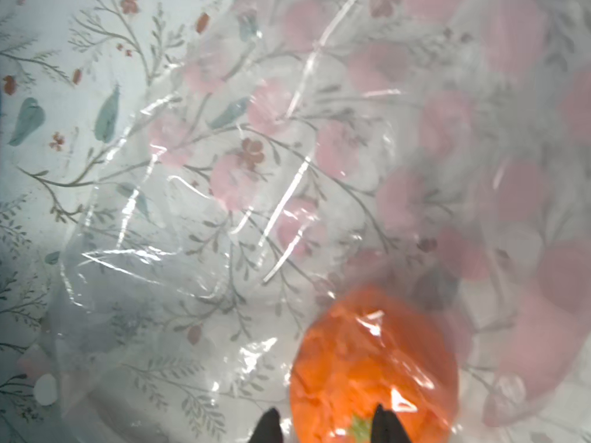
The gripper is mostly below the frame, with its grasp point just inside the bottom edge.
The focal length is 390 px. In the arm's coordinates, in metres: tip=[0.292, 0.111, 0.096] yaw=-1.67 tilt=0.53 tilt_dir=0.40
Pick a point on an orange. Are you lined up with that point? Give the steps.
Orange: pixel (371, 376)
Spot straight below the gripper: (371, 360)
Offset right in the picture ≈ 0.000 m
Offset up in the picture ≈ -0.005 m
Picture right, in the arm's axes = (cos(yaw), sin(yaw)) = (cos(-1.67), sin(-1.67)) = (-0.099, -0.995)
Picture up, in the arm's axes = (-sin(yaw), cos(yaw)) = (0.995, -0.099)
Move = offset right × picture right + offset up × picture up = 0.000 × (-0.099, -0.995) + (-0.005) × (0.995, -0.099) = (-0.005, 0.000) m
Target = tip + move = (0.292, 0.111) + (-0.005, 0.000) = (0.287, 0.111) m
Distance to move = √((-0.005)² + 0.000²) = 0.005 m
Lined up (within 0.02 m)? 0.005 < 0.02, so yes
